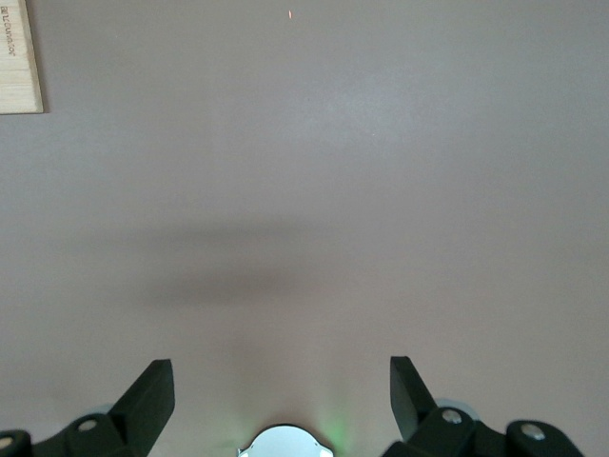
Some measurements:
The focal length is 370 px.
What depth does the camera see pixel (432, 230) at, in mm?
645 millimeters

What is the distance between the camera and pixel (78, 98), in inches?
23.9 inches

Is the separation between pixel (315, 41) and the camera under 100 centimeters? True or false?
True

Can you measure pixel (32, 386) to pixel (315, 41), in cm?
83.1 centimeters

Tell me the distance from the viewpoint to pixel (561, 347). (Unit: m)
0.685 meters

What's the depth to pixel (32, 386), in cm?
71.6 centimeters

